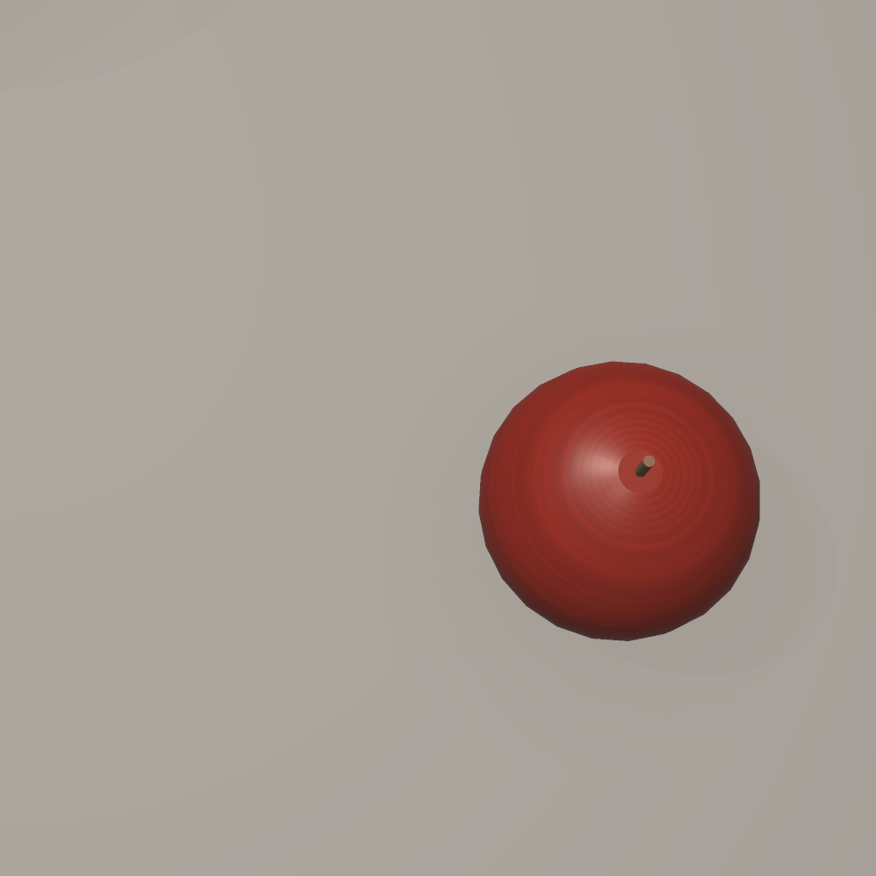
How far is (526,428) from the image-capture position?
10.34 inches

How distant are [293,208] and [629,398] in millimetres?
131

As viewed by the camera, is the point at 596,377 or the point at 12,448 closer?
the point at 596,377

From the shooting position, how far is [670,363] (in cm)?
32.3

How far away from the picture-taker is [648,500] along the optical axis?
0.811 feet

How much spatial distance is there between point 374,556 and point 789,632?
115 millimetres

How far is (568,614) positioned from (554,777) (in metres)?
0.06

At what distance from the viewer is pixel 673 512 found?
248 millimetres

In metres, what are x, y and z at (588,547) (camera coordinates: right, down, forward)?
(0.034, 0.025, 0.249)

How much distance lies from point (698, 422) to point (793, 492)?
0.236 ft

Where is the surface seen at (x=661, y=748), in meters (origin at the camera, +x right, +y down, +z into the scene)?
(0.059, 0.082, 0.295)

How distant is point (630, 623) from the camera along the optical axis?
0.26m

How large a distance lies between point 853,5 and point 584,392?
0.18 meters

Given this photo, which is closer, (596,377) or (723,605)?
(596,377)

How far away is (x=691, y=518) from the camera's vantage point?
248 mm

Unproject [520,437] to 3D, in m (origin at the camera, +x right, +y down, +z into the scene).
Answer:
(0.020, 0.000, 0.262)

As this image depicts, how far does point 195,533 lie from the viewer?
309 millimetres

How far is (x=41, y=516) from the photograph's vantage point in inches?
12.19

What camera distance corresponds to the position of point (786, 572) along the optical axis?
307 millimetres

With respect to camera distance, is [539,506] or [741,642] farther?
[741,642]

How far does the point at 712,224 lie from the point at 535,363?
7.0 cm
